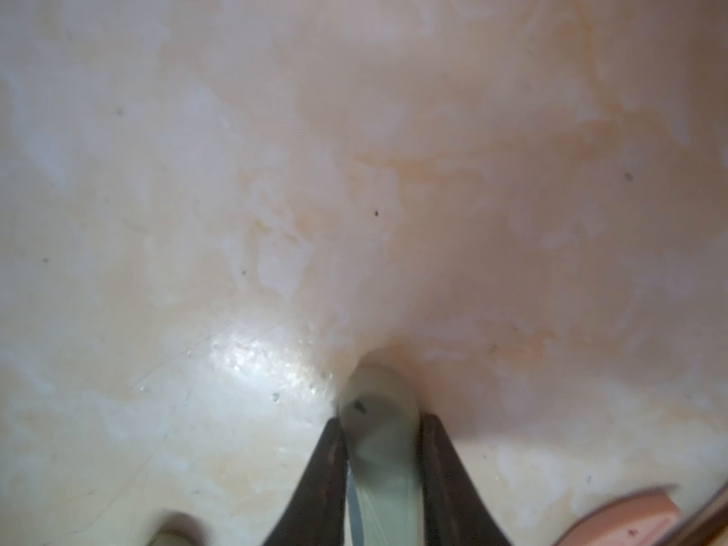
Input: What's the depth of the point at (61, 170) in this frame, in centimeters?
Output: I'd estimate 8.3 cm.
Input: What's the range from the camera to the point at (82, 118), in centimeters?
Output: That's 7.9 cm.
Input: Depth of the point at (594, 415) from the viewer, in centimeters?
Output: It's roughly 9.1 cm from the lens.
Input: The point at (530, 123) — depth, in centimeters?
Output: The depth is 7.2 cm.
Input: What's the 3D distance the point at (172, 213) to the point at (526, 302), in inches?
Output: Just about 3.9 in.
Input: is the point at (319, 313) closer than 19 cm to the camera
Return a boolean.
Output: true
